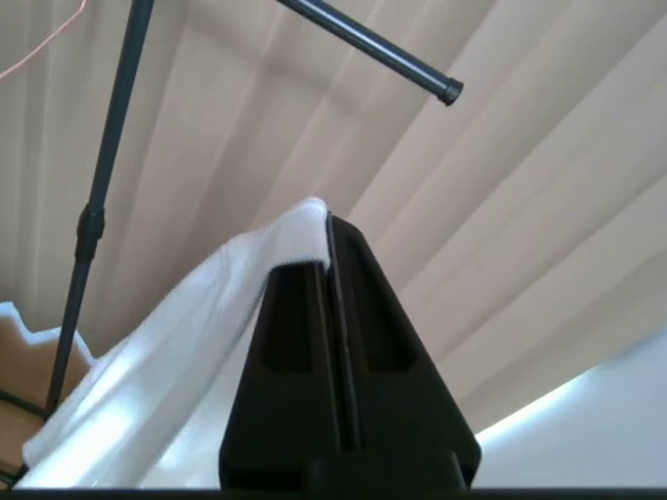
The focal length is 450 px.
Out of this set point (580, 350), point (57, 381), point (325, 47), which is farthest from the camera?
point (580, 350)

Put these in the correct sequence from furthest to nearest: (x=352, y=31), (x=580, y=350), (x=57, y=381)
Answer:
(x=580, y=350) > (x=57, y=381) > (x=352, y=31)

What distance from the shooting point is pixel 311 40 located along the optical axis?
0.69m

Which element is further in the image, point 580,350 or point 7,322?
point 7,322

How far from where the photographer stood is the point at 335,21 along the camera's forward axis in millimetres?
429

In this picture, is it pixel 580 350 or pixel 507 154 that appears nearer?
pixel 507 154

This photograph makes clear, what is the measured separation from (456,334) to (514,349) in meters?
0.13

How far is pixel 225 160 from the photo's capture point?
86.4cm

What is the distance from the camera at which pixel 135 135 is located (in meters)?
0.82

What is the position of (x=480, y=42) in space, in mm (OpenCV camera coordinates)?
(202, -289, 649)

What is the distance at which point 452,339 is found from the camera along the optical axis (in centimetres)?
106.2

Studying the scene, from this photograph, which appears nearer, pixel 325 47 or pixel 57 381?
pixel 325 47

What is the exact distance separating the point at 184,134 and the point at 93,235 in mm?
302

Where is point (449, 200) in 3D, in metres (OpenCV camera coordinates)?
(0.201, -0.087, 0.822)

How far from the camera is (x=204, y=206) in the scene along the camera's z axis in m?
0.95

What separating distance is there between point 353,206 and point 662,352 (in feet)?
2.18

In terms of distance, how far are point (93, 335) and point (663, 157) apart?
1341mm

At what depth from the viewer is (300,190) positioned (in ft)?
2.80

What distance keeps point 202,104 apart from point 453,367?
2.720 feet

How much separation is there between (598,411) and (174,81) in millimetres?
1059

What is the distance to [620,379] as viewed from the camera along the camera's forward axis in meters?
0.99

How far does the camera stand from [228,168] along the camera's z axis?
2.852 ft

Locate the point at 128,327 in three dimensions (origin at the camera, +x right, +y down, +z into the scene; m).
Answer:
(-0.577, 0.218, 1.219)
